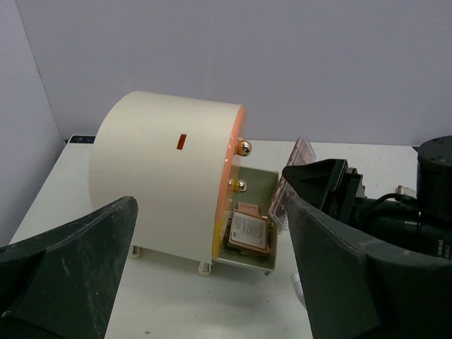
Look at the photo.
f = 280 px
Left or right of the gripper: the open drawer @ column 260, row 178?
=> right
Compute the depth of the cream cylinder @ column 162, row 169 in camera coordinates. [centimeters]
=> 32.4 cm
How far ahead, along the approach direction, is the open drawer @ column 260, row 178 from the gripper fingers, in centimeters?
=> 25.2 cm
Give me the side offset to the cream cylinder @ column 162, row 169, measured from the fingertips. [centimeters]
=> 6.3 cm to the left
